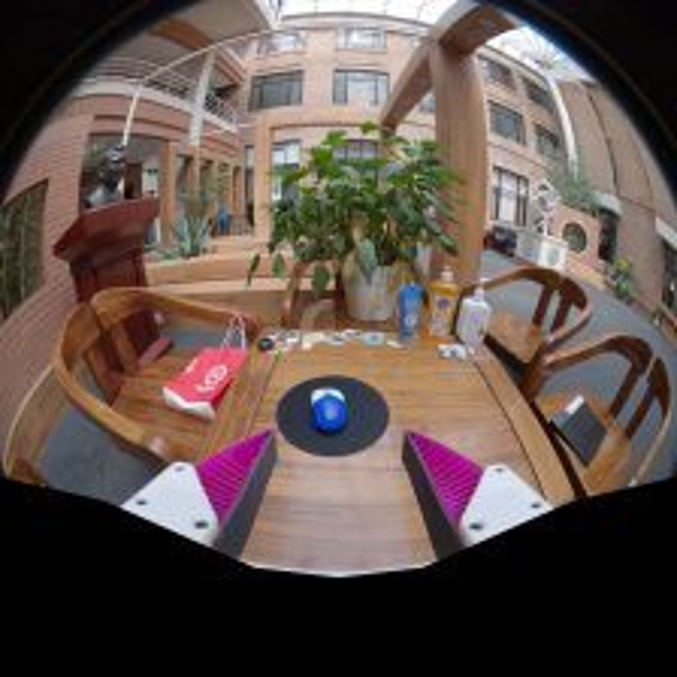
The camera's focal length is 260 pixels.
[request] Tell me the distance between the point at (557,264) and the point at (294,355). Use inches. Reply in plain English.
[reply] Looks like 244.6 in.
[request] Tell me the distance between the point at (379,270) and the point at (476,491). Use inches. Reply in plain English.
[reply] Looks like 40.7 in.
[request] Tell me the distance between the point at (533,246) and the point at (249,294). Use inches. Reply in plain English.
[reply] Looks like 224.8 in.
